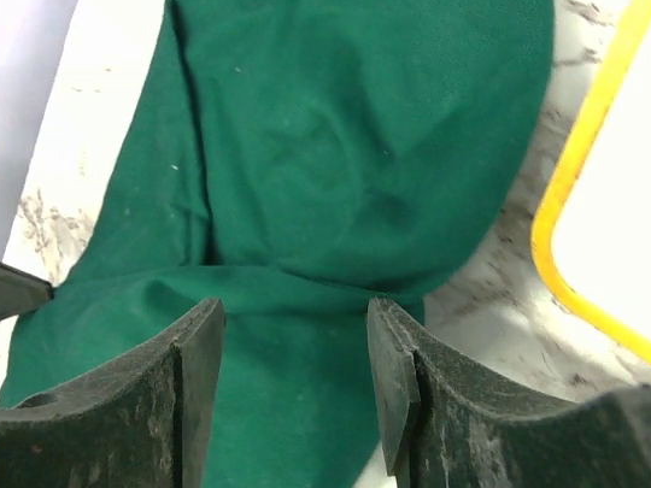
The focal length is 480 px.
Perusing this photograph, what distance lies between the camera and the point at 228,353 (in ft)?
0.620

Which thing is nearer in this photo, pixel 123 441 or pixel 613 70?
pixel 123 441

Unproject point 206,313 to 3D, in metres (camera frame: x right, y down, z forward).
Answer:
(-0.032, 0.019, 0.125)

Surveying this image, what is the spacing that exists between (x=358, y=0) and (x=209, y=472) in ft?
0.726

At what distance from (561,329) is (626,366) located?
21 mm

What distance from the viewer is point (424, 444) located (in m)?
0.079

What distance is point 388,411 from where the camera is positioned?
11.2 cm

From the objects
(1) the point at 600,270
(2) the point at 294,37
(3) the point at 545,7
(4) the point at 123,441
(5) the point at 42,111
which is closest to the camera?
(4) the point at 123,441

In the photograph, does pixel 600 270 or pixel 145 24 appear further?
pixel 145 24

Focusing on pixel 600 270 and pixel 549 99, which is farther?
pixel 549 99

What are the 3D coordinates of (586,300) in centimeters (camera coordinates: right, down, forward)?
(7.2, 1.6, 13.1)

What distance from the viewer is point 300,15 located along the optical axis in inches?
9.78

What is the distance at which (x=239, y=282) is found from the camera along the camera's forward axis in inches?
7.36

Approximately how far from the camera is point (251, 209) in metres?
0.260

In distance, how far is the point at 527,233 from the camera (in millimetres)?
172

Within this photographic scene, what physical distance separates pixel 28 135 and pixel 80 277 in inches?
11.60

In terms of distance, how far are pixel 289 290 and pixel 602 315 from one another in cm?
10.3

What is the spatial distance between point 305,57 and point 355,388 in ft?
0.539

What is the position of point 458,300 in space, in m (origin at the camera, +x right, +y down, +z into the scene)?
(0.052, 0.022, 0.185)

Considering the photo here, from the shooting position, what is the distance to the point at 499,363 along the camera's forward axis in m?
0.173

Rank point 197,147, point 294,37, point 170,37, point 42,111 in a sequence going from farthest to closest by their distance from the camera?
point 42,111
point 170,37
point 197,147
point 294,37

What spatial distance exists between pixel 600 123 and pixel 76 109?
18.15 inches

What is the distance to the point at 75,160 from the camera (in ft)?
1.427
